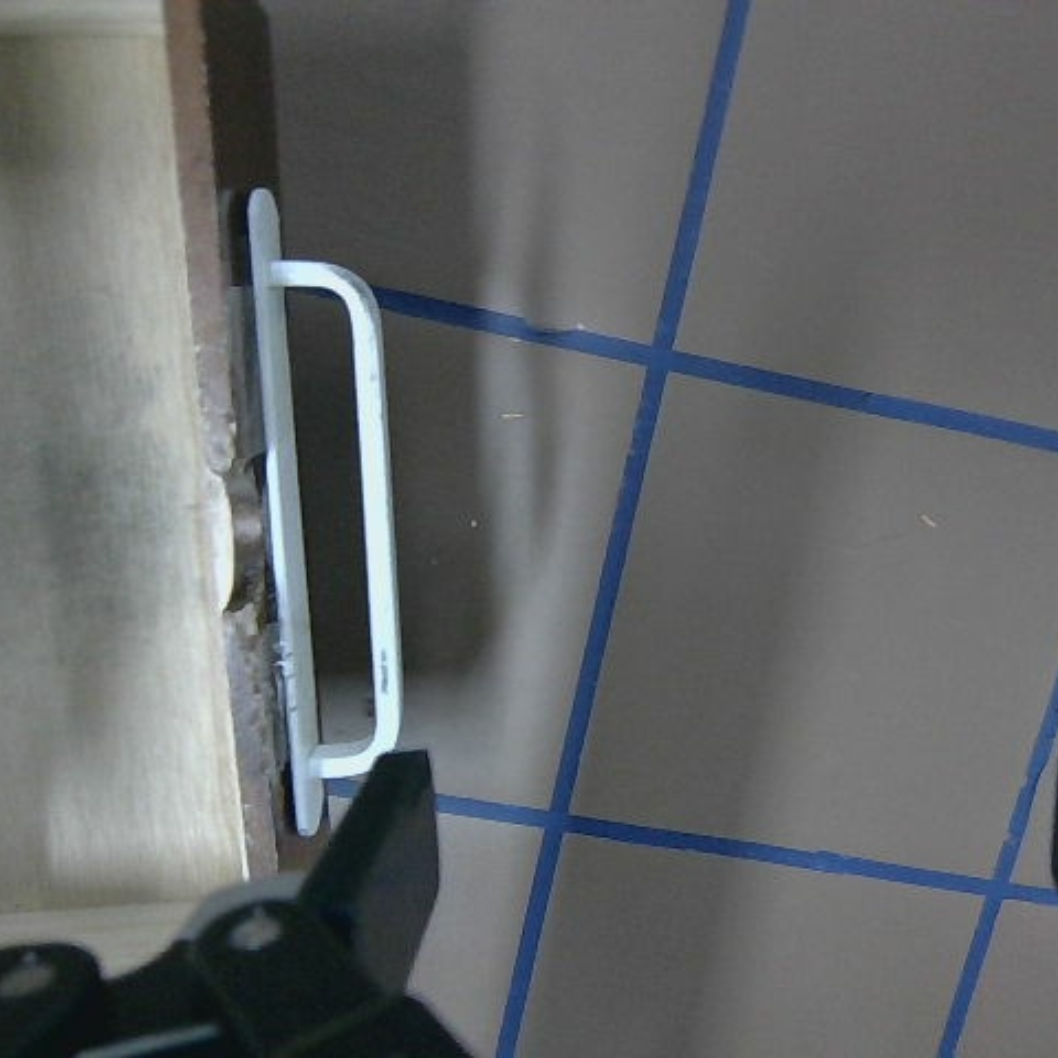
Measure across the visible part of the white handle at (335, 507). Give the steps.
Physical span ≈ 3.6 cm
Opposite edges: (270, 512), (391, 504)
Span in pixels = sqrt((391 - 270)^2 + (512 - 504)^2) = 121 px
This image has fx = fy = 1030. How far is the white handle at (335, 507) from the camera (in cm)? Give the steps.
Distance = focal length * physical span / span in pixels = 1030 * 3.6 / 121 = 30.6 cm
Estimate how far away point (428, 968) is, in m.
0.532
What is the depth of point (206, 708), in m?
0.366
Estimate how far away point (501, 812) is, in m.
0.516
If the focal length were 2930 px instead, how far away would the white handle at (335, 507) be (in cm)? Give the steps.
Distance = focal length * physical span / span in pixels = 2930 * 3.6 / 121 = 87.2 cm
